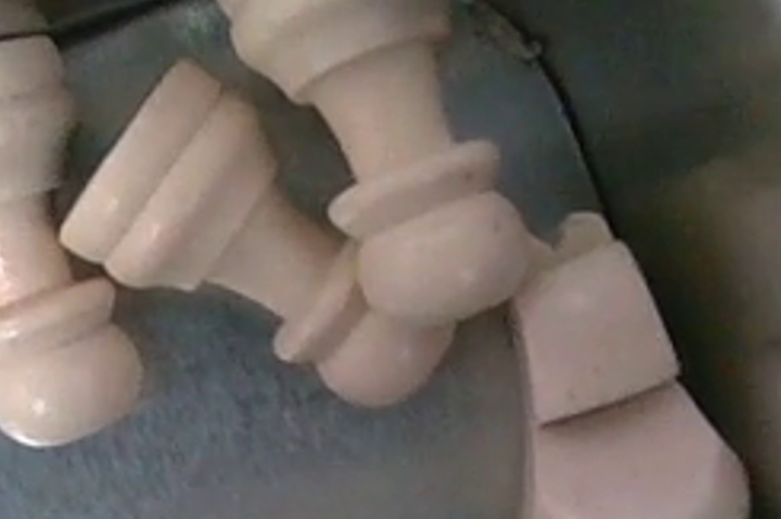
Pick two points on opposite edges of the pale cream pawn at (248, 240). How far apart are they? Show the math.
Real span ≈ 2.7 cm
Edge pixels: (114, 144), (431, 370)
Apparent span = √((431 − 114)² + (370 − 144)²) = 389 px
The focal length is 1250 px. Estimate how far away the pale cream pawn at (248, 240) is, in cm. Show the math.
Distance from the camera = focal length × real span ÷ apparent span = 1250 × 2.7 ÷ 389 = 8.7 cm
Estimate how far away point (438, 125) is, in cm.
8.1
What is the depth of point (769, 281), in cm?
7.4
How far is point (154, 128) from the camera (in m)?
0.08
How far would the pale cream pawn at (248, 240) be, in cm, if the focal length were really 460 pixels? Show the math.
Distance from the camera = focal length × real span ÷ apparent span = 460 × 2.7 ÷ 389 = 3.2 cm
